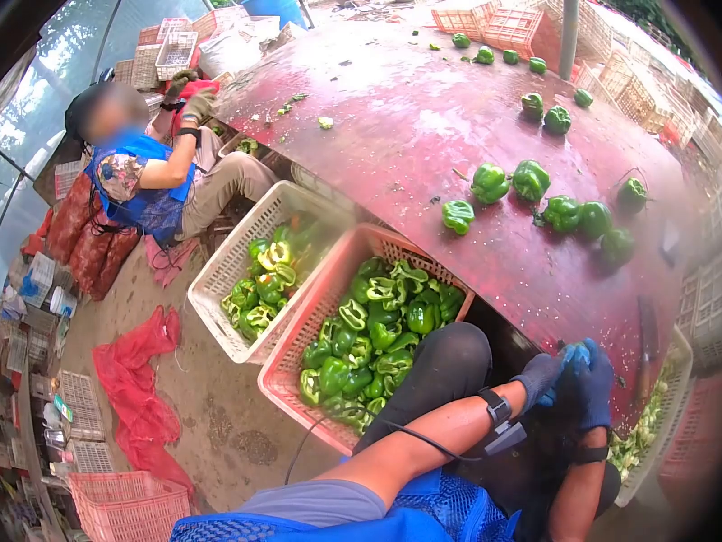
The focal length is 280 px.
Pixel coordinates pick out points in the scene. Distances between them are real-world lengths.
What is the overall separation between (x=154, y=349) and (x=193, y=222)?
0.646 meters

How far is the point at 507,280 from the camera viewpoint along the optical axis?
51.2cm

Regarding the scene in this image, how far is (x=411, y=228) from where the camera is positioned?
602 mm

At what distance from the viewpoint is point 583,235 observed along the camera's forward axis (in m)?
0.499

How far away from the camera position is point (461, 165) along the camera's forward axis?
2.134 ft

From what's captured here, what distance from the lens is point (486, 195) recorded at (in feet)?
1.808

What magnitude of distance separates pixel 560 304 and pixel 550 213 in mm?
204

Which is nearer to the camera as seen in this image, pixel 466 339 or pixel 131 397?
pixel 466 339

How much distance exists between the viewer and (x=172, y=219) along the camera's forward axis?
2.641ft

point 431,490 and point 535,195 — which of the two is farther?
point 535,195

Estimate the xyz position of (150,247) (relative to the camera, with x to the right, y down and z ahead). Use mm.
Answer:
(-1362, -163, 1420)

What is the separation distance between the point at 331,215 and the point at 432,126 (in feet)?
1.354

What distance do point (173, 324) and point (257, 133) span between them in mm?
906

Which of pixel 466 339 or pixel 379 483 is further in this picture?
pixel 466 339

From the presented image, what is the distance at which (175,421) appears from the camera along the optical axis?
0.839 metres

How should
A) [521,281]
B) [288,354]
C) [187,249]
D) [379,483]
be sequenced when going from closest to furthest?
[379,483]
[521,281]
[288,354]
[187,249]

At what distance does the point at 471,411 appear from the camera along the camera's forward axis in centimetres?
32.5

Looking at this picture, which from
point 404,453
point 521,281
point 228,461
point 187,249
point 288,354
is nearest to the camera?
point 404,453

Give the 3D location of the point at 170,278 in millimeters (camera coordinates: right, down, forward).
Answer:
(-991, 34, 1205)

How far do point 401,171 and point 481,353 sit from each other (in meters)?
0.492

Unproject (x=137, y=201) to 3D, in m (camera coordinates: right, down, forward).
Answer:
(-0.732, -0.238, 0.675)

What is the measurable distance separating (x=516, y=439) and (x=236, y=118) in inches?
56.23

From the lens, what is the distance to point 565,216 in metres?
0.477
